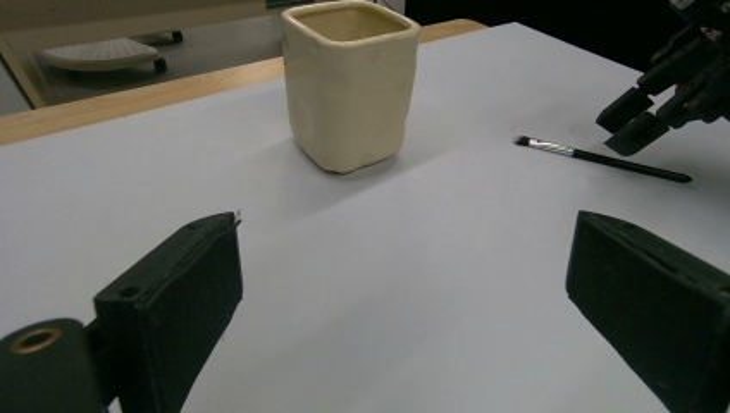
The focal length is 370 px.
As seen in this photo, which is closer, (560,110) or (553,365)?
(553,365)

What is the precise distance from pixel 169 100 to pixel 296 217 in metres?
0.248

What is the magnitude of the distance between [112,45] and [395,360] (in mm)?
1912

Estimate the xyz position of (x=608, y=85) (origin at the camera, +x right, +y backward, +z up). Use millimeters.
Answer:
(312, -471, 154)

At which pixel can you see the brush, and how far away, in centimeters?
[603,160], 34.1 centimeters

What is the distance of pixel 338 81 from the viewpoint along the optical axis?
24.2 cm

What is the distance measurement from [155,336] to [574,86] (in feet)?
1.726

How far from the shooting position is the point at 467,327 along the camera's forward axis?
21.3 centimetres

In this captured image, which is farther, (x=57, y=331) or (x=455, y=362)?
(x=455, y=362)

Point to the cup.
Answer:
(350, 85)

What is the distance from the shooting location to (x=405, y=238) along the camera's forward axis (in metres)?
0.260

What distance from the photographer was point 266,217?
0.873 feet

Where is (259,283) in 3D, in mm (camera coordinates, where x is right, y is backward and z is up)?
(-63, -226, -47)

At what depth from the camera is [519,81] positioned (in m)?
0.458

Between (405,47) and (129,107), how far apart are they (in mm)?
310

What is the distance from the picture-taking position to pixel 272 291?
0.222 metres

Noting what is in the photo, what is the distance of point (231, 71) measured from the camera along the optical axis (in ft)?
1.536

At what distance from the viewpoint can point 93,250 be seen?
0.235 metres

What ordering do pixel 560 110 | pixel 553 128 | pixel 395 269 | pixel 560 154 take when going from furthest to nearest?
pixel 560 110 > pixel 553 128 > pixel 560 154 > pixel 395 269
